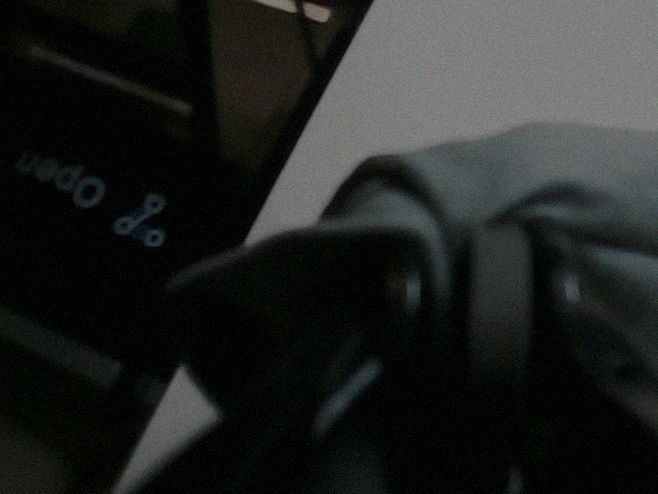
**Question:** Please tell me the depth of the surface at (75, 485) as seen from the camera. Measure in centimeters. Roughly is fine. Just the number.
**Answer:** 116

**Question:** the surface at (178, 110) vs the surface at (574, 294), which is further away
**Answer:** surface at (178, 110)

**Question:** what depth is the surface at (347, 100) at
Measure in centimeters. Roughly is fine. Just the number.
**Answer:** 38

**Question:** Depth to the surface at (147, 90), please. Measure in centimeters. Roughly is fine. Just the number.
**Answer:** 95

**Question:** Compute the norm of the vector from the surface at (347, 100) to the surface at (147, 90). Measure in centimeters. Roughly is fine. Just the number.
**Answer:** 63

